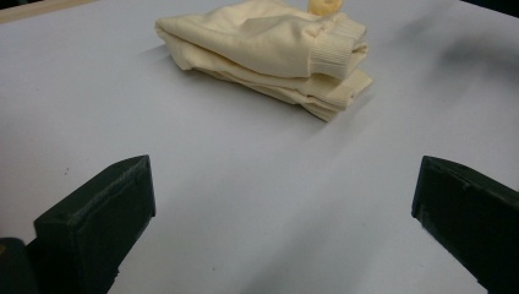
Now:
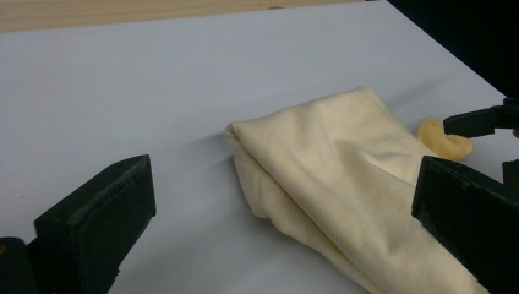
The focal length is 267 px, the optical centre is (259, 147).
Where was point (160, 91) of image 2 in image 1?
[117, 32]
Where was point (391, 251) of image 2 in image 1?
[249, 38]
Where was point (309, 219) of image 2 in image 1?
[211, 53]
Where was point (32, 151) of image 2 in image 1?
[38, 72]
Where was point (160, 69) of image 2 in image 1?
[115, 22]
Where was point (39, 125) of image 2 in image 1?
[40, 60]
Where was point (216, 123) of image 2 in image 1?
[158, 41]
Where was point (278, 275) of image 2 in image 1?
[208, 102]
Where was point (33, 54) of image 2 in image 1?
[27, 30]
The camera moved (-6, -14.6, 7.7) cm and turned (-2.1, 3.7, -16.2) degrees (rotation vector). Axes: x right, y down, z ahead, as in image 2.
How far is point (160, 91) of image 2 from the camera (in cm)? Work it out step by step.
In image 1: (117, 32)
Lens distortion: small
Without the rotation = (117, 32) rotated by (2.1, -3.7, 16.2) degrees = (133, -24)
Shift in y = -24 - 91 = -115 px
Pixels from centre = -24 - 147 = -171 px
Depth = (focal length · move down - pixels from centre · move ahead) / shift = (267 · (-14.6) - (-171) · 7.7) / (-115) = (-3898.2 - (-1316.7)) / (-115) = -2581.5 / (-115) = 22.4 cm
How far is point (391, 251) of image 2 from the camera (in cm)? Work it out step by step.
In image 1: (249, 38)
Lens distortion: small
Without the rotation = (249, 38) rotated by (2.1, -3.7, 16.2) degrees = (264, 26)
Shift in y = 26 - 251 = -225 px
Pixels from centre = 26 - 147 = -121 px
Depth = (focal length · move down - pixels from centre · move ahead) / shift = (267 · (-14.6) - (-121) · 7.7) / (-225) = (-3898.2 - (-931.7)) / (-225) = -2966.5 / (-225) = 13.2 cm
